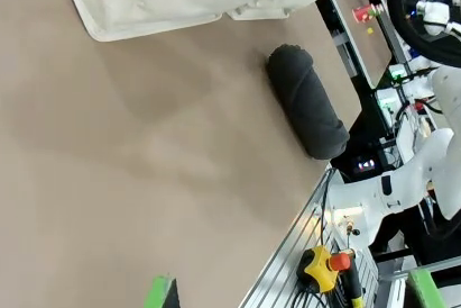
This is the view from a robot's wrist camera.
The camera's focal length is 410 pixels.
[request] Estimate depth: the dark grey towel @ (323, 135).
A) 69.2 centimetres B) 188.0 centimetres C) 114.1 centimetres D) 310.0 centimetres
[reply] A) 69.2 centimetres
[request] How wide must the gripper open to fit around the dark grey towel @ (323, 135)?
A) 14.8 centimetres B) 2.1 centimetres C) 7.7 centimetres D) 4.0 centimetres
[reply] C) 7.7 centimetres
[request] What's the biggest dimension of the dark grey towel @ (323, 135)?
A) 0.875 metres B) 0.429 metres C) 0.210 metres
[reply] C) 0.210 metres
